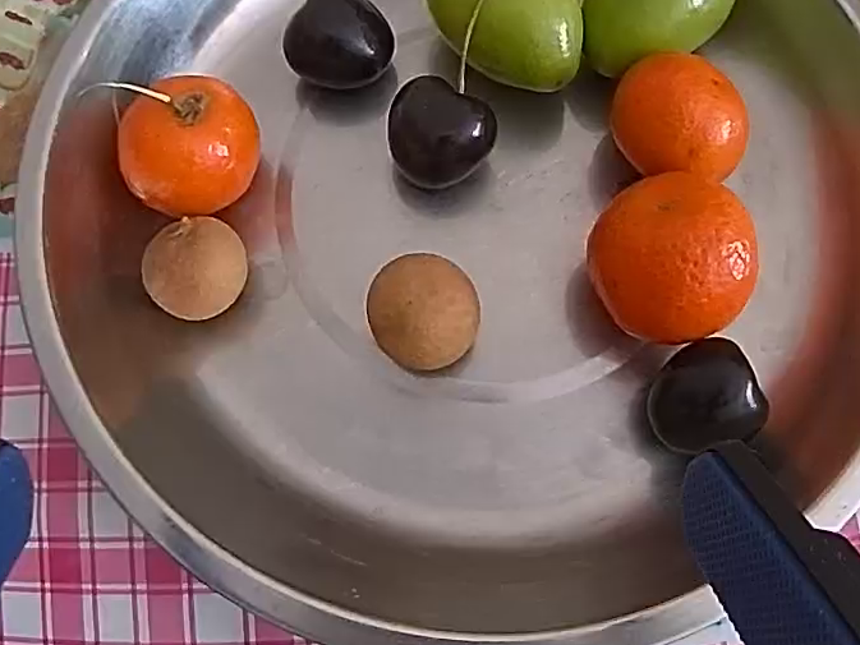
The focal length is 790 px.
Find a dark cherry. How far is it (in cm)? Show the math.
Position in the image: (339, 42)
Edges: (301, 5), (374, 79)
Size in pixels = sqrt((374 - 301)**2 + (79 - 5)**2) = 104 px
Actual size ~ 2.9 cm
Depth = focal length * actual size / size in pixels = 790 * 2.9 / 104 = 22.0 cm
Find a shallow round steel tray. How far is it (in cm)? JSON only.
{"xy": [481, 515], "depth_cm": 17.1}
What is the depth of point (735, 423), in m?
0.15
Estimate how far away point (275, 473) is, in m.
0.18
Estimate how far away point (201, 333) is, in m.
0.20
